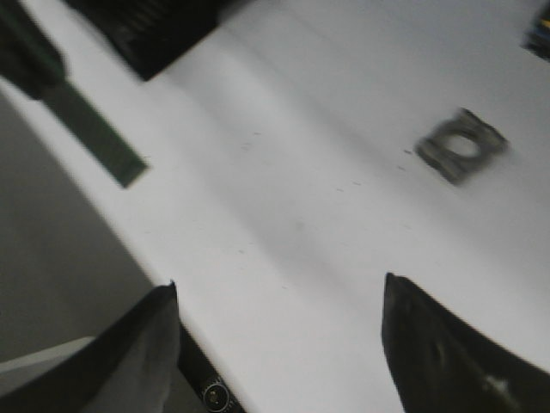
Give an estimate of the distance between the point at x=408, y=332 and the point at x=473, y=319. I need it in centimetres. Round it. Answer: 22
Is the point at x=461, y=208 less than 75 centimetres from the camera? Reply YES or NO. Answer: YES
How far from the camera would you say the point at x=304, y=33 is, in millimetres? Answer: 394
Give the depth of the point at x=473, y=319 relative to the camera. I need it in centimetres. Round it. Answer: 28
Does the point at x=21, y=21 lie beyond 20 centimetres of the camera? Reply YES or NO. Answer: NO
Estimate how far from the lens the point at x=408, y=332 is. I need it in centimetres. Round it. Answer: 9
